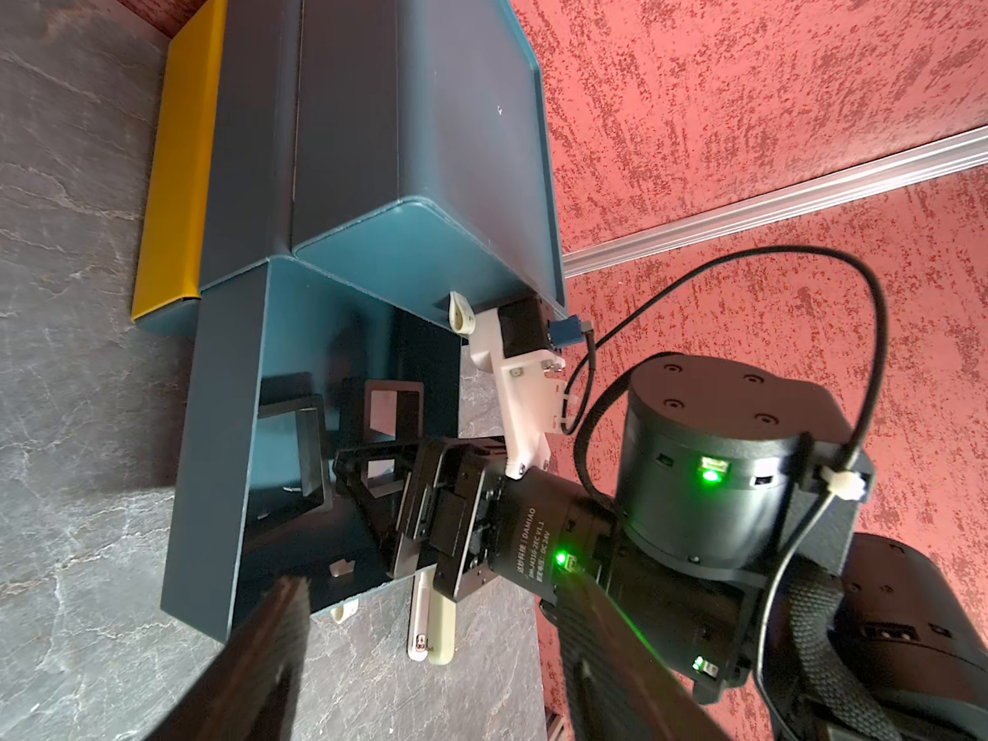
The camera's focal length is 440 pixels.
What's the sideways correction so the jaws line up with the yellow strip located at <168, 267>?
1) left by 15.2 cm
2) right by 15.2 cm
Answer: 1
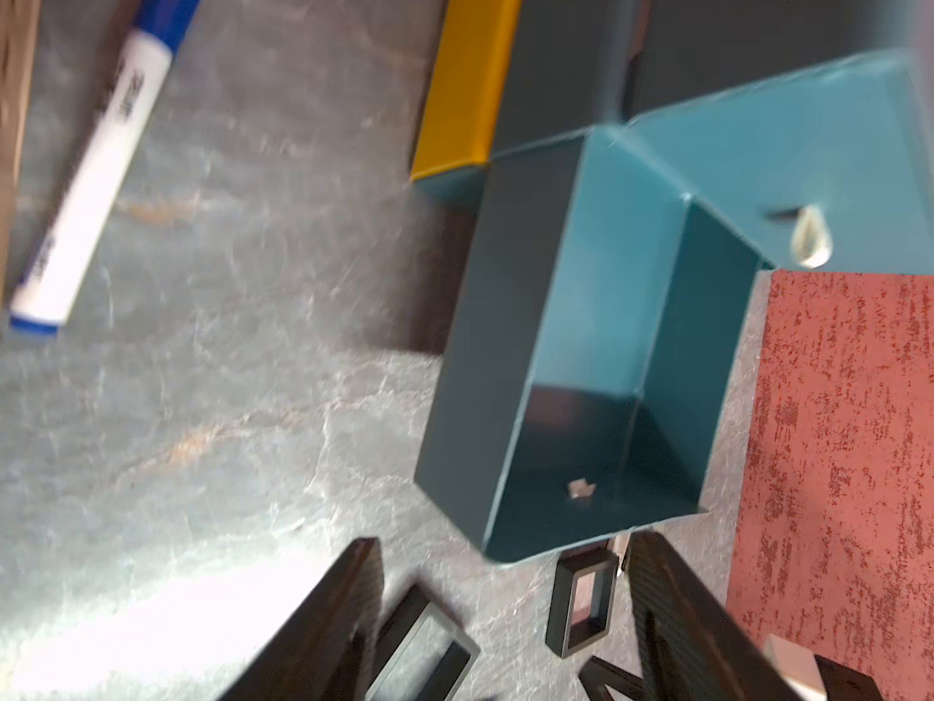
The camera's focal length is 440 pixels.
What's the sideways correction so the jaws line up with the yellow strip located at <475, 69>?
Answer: Left by 1.6 cm.
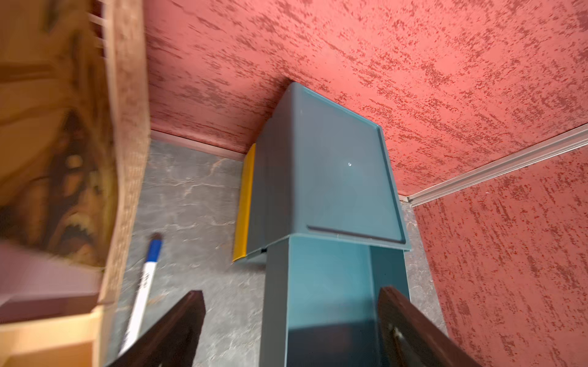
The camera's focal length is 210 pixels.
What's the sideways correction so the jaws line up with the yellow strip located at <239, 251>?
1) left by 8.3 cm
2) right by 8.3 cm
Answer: 1
